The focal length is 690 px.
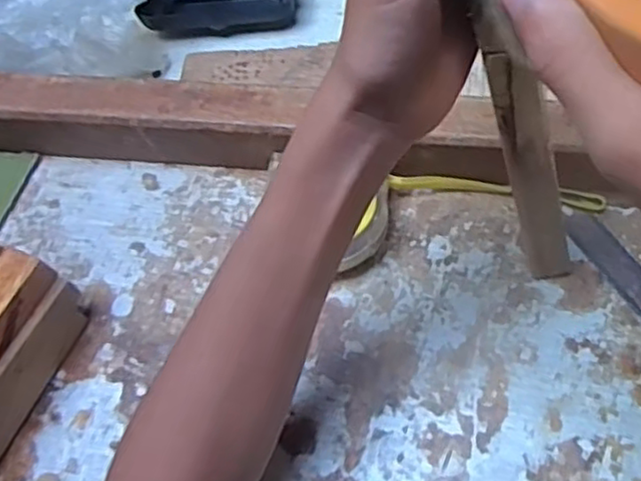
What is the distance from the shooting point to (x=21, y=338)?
1.274 feet

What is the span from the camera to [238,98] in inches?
16.24

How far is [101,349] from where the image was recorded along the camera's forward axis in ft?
1.370

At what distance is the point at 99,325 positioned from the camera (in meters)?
0.423

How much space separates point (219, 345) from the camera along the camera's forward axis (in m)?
0.290

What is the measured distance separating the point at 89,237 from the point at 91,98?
8.4 centimetres

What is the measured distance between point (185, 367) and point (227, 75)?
0.739ft

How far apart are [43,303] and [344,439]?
17.1 centimetres

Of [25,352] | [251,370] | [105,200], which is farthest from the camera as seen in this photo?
[105,200]

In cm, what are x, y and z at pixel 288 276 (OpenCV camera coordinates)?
(-1.0, 1.2, 27.7)

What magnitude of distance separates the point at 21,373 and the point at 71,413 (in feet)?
0.112

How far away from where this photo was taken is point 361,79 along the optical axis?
234 mm

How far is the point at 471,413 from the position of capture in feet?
1.167

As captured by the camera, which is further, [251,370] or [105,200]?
[105,200]

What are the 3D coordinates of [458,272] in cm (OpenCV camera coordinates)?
(8.0, 1.7, 38.9)

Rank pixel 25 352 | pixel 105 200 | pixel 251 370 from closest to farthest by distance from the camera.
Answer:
pixel 251 370, pixel 25 352, pixel 105 200

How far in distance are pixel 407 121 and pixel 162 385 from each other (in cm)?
14.7

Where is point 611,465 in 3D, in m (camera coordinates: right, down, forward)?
(0.141, 0.107, 0.331)

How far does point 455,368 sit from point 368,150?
158 millimetres

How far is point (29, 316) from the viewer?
0.389 meters

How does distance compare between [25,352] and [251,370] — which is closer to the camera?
[251,370]

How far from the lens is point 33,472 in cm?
39.7
